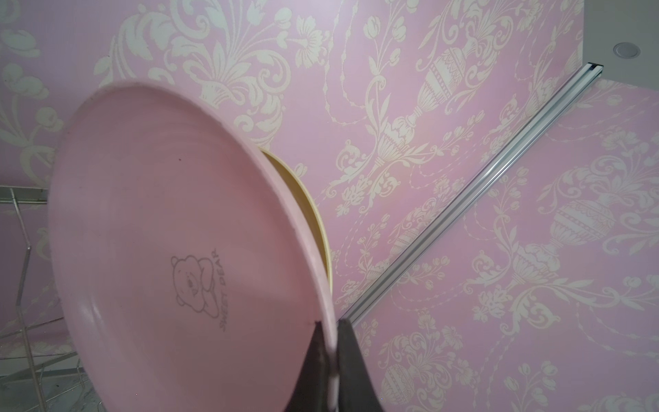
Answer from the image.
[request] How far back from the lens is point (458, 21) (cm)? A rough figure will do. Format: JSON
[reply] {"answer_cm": 34}
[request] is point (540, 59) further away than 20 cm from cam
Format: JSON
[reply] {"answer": true}
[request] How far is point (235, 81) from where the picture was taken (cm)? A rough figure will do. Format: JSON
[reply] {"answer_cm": 27}
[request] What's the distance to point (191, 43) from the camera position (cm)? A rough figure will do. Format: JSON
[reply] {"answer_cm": 23}
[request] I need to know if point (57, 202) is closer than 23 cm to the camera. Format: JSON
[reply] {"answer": true}
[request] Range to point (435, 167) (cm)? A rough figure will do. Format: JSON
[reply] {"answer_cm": 51}
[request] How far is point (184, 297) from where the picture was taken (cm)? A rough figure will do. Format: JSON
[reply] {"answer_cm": 14}
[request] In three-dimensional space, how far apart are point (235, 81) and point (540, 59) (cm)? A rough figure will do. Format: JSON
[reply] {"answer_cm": 58}
